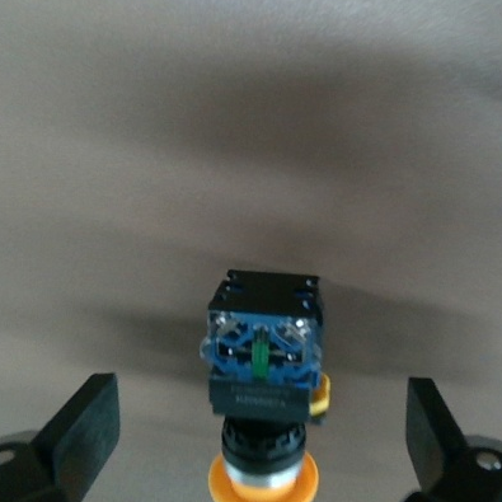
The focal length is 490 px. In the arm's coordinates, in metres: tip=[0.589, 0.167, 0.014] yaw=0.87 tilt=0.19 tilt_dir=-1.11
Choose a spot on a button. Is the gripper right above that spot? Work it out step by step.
Button: at (262, 379)
Spot straight below the gripper: (266, 388)
Offset right in the image ~ 0.000 m
Offset up in the image ~ 0.011 m
Image right, in the arm's axes = (cos(yaw), sin(yaw)) = (cos(0.87), sin(0.87)) = (0.645, 0.764)
Image up, in the arm's axes = (-sin(yaw), cos(yaw)) = (-0.764, 0.645)
Move = offset right * image right + offset up * image up = 0.000 * (0.645, 0.764) + 0.011 * (-0.764, 0.645) = (-0.008, 0.007) m
Goal = tip + move = (0.589, 0.167) + (-0.008, 0.007) = (0.581, 0.174) m
Length of the move = sqrt((-0.008)**2 + 0.007**2) = 0.011 m
Lined up (within 0.02 m)? 0.011 < 0.02, so yes
